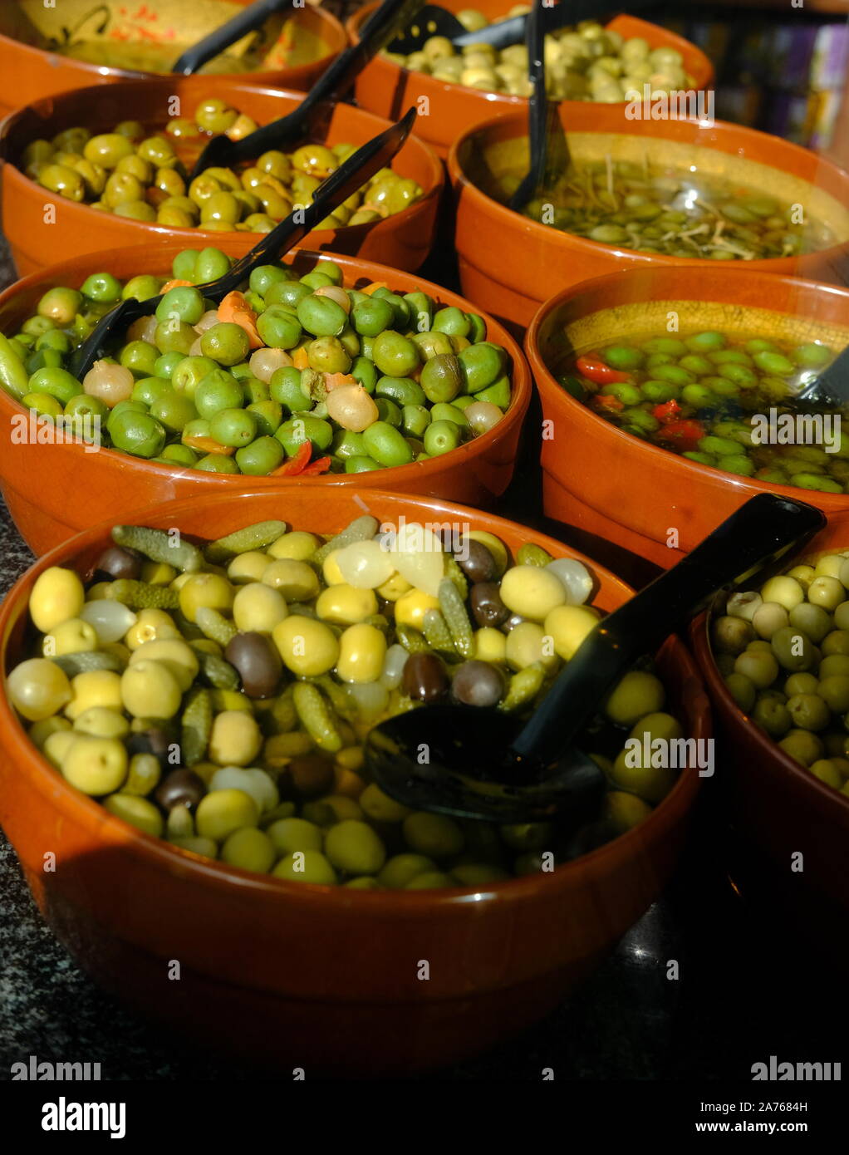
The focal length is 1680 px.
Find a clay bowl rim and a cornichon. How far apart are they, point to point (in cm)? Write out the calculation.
Clay bowl rim: pixel (521, 100), depth ≈ 115.3 cm
Cornichon: pixel (159, 547), depth ≈ 71.7 cm
Offset in the image plane ≈ 36.2 cm
Depth offset = 115.3 - 71.7 = 43.6 cm
Total distance = √(offset in the image plane² + depth offset²) = √(36.2² + 43.6²) = 56.7 cm
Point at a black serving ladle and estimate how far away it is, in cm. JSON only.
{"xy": [545, 743], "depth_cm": 65.5}
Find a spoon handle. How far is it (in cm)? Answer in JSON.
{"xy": [663, 613], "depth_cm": 69.6}
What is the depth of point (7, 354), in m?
0.827
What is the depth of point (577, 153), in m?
1.178
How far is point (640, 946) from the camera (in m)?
0.714
